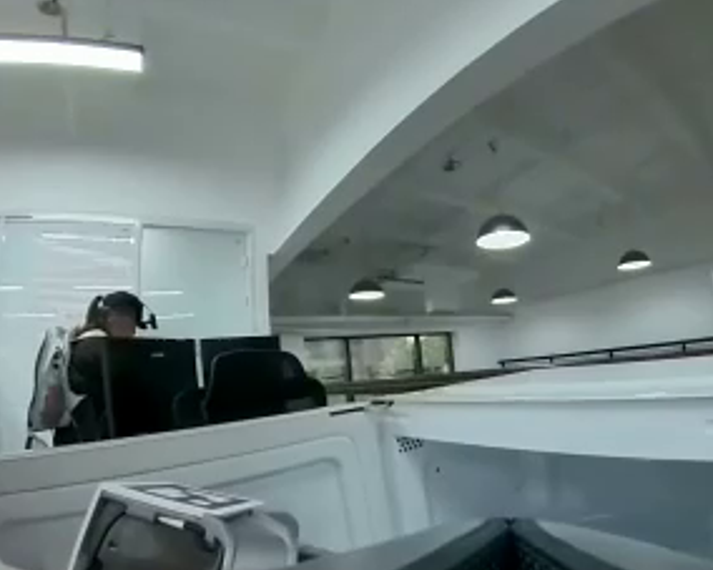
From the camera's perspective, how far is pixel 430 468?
0.349 metres

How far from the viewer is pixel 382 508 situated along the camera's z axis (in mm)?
313

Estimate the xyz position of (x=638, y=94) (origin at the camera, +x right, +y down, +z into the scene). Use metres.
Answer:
(2.463, -1.977, 2.803)

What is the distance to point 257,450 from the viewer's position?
288 millimetres

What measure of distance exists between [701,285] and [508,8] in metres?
5.158

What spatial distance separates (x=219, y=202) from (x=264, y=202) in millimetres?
397

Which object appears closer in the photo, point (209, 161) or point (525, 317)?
point (209, 161)

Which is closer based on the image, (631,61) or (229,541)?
(229,541)

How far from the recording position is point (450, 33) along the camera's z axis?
5.049 ft

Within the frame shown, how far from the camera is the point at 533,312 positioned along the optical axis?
19.666ft

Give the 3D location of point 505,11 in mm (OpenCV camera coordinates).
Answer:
(460, -1051, 1232)

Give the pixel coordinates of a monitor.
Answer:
(156,380)

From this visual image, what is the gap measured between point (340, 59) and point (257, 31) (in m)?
0.929

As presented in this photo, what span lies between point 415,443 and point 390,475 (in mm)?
39

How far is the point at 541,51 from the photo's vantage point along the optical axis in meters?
1.211

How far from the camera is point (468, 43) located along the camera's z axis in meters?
1.407

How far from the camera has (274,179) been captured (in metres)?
3.803
